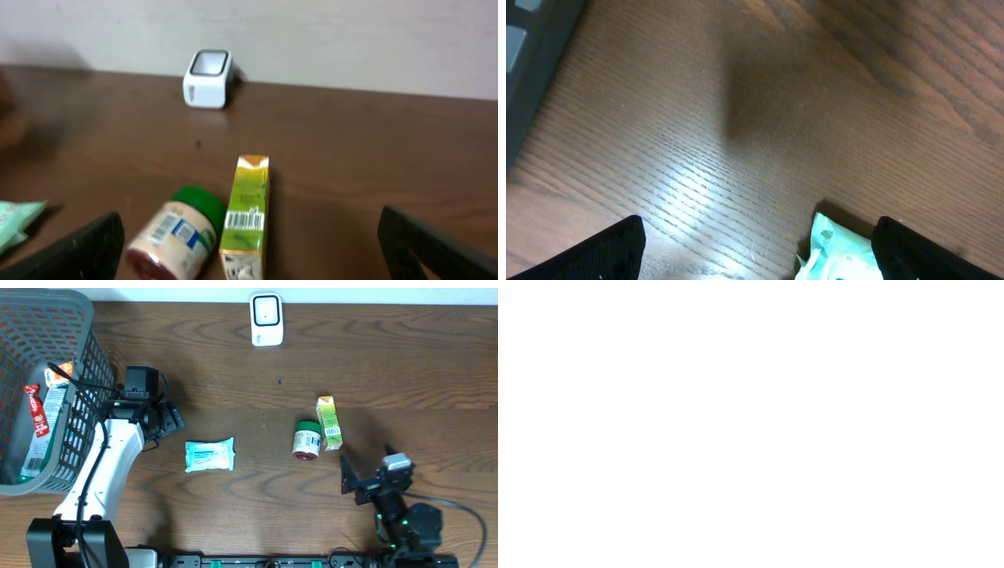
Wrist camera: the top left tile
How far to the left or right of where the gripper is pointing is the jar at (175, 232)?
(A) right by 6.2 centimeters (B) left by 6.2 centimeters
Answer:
B
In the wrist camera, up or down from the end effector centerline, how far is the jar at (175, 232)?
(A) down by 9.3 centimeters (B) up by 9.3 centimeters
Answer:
A
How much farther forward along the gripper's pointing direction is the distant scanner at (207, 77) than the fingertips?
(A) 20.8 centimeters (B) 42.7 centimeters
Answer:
B
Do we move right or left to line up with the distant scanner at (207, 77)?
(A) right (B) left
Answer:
B
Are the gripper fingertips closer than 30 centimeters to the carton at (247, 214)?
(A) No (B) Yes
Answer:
B
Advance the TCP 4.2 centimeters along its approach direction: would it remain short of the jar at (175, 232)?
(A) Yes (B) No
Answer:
A
